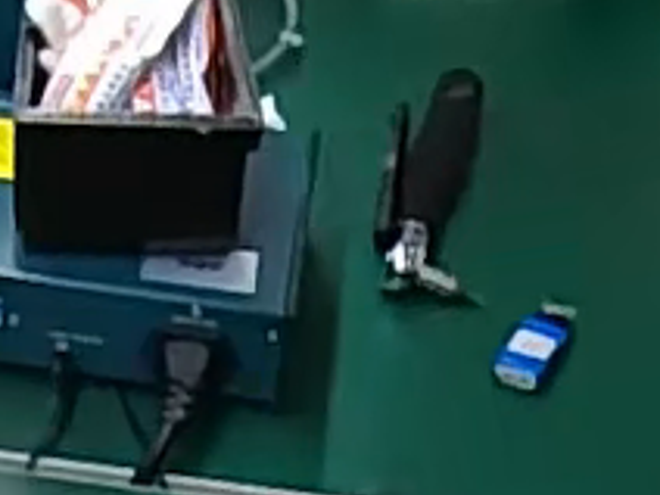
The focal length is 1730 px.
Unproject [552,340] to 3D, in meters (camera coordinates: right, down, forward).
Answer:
(0.103, 0.044, 0.821)

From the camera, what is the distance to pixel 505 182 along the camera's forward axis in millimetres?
1152

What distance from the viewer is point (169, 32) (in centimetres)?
79.2

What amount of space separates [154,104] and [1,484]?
0.182 metres

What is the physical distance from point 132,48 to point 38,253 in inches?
3.99

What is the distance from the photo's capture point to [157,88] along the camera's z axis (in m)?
0.768

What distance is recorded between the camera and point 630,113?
1.287 m

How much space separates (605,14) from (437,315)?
0.481 m

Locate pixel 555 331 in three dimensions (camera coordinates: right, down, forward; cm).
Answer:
(10.5, 4.0, 83.3)

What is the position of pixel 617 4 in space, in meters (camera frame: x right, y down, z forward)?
(0.206, -0.175, 1.283)

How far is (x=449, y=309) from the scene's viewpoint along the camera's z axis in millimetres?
863

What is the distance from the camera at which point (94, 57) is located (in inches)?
30.03

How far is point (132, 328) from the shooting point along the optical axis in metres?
0.756

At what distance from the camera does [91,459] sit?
760mm

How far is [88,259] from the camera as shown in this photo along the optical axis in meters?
0.747
